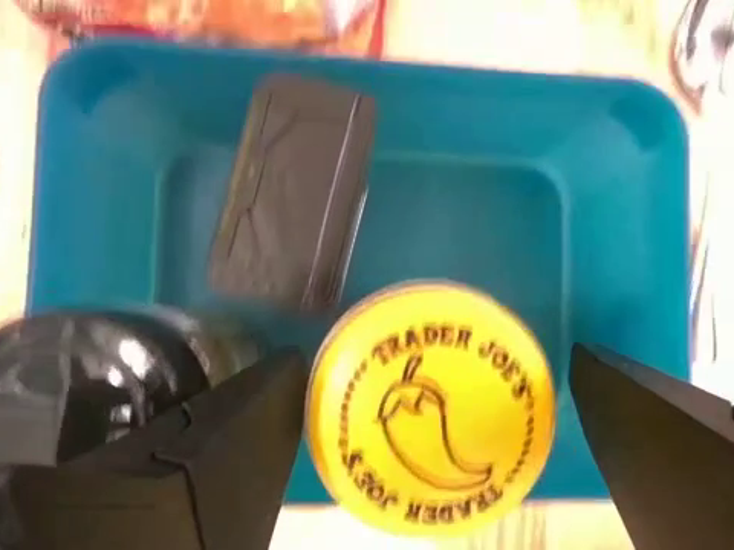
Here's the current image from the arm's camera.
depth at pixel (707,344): 21 cm
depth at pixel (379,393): 9 cm
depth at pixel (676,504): 7 cm
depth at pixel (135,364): 9 cm
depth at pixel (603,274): 19 cm
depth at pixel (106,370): 9 cm
